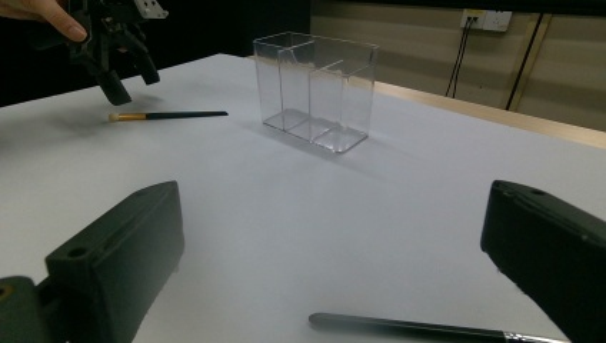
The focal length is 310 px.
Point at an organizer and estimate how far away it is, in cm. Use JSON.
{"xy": [315, 89], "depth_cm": 30.9}
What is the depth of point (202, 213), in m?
0.258
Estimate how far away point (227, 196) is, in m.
0.276
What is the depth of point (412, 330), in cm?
16.7
